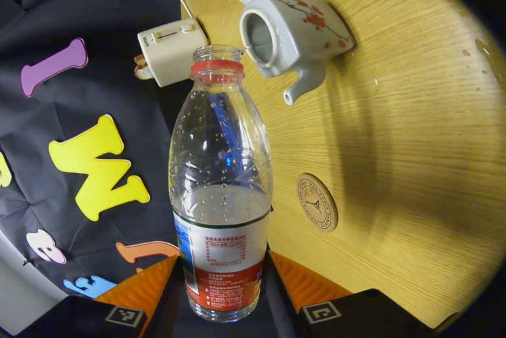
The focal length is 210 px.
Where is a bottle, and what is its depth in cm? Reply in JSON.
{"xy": [219, 190], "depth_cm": 9.6}
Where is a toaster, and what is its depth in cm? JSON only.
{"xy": [170, 48], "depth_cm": 38.2}
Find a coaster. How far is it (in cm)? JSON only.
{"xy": [317, 201], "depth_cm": 31.6}
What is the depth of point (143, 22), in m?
0.532
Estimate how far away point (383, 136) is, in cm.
14.7
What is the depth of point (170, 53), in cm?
38.5
